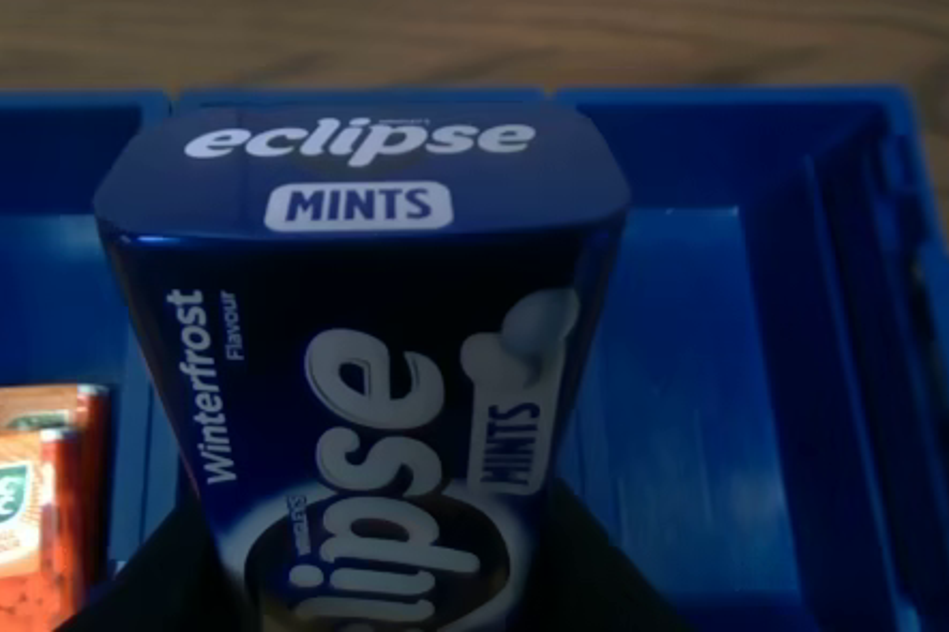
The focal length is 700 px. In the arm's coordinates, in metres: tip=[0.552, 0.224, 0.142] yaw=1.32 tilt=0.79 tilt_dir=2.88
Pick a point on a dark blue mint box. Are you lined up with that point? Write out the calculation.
Dark blue mint box: at (358, 375)
Going straight down, the gripper lands at: (401, 468)
Offset right in the picture: about -0.004 m
Offset up in the picture: about 0.007 m
Picture right, in the arm's axes = (cos(yaw), sin(yaw)) = (cos(1.32), sin(1.32)) = (0.248, 0.969)
Picture up, in the arm's axes = (-sin(yaw), cos(yaw)) = (-0.969, 0.248)
Move = offset right * picture right + offset up * picture up = -0.004 * (0.248, 0.969) + 0.007 * (-0.969, 0.248) = (-0.008, -0.002) m
Target = tip + move = (0.552, 0.224) + (-0.008, -0.002) = (0.544, 0.222) m
Length of the move = sqrt((-0.008)^2 + (-0.002)^2) = 0.008 m
Lined up (within 0.02 m)? 0.008 < 0.02, so yes
